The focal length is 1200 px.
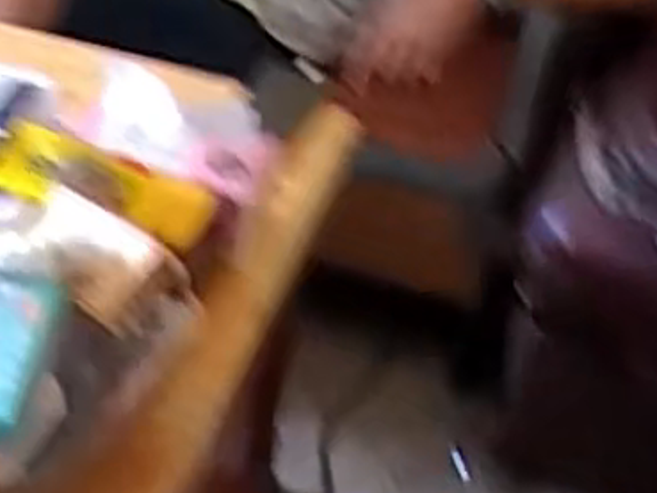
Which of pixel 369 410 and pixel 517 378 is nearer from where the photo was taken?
pixel 517 378

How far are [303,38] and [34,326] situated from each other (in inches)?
41.95

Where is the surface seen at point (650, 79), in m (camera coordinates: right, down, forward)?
(0.371, -0.193, 1.435)

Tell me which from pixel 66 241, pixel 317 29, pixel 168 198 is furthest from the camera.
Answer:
pixel 317 29

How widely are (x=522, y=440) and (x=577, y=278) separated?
9.65 inches

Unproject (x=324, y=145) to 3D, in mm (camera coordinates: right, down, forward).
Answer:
(-4, -95, 1128)

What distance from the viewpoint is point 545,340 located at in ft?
4.676

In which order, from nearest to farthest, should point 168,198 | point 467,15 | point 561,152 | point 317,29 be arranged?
1. point 168,198
2. point 467,15
3. point 561,152
4. point 317,29

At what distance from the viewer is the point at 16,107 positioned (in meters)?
0.923

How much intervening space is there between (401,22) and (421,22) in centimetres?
4.1

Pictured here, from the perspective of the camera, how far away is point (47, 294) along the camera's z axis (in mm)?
704

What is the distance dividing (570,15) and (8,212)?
759 mm

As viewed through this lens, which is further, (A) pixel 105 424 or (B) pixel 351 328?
(B) pixel 351 328

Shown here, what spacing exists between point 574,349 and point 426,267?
300 mm

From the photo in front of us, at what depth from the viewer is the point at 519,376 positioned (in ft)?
4.790

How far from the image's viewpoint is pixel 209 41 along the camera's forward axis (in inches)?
66.90

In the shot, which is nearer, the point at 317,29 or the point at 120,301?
the point at 120,301

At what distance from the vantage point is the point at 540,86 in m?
1.448

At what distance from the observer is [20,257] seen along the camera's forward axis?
71.7 cm

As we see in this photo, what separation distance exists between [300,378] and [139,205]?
83.1 cm

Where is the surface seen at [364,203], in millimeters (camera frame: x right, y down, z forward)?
(46, -56, 1583)

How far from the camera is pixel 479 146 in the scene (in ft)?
4.964

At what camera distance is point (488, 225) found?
160.7 cm
